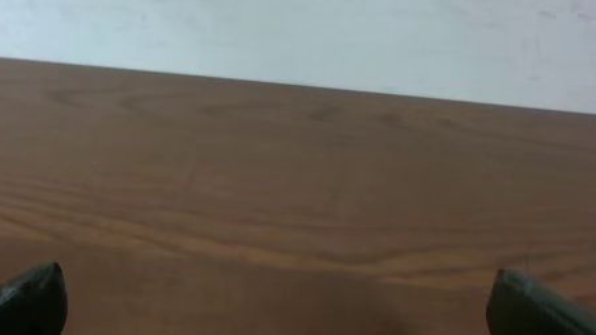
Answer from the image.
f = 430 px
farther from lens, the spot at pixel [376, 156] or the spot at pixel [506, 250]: the spot at pixel [376, 156]
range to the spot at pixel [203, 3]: 53 cm
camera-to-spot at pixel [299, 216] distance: 38 cm
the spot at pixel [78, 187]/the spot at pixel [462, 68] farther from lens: the spot at pixel [462, 68]
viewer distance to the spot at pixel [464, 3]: 51 cm
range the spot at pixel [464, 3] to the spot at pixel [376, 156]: 22 cm
